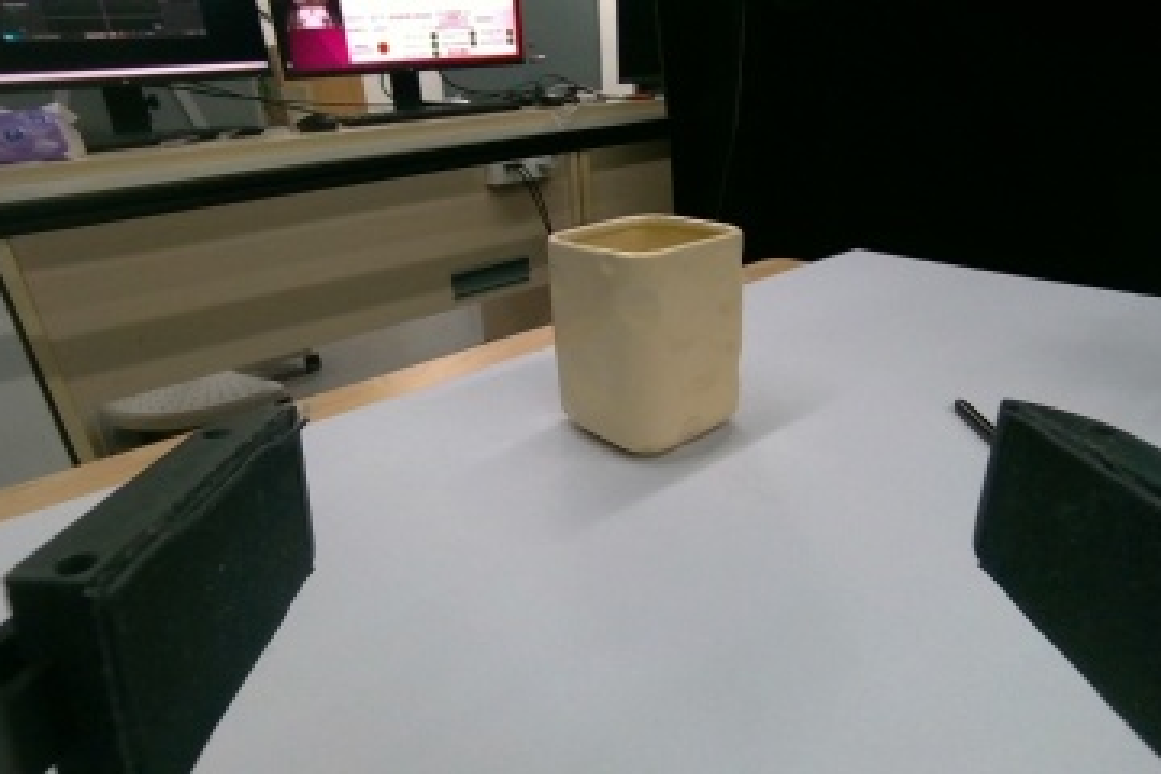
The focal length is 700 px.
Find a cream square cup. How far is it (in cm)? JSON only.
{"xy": [646, 269], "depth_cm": 31.9}
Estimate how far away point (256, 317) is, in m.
1.404
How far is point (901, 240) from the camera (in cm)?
112.5
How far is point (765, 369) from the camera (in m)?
0.461
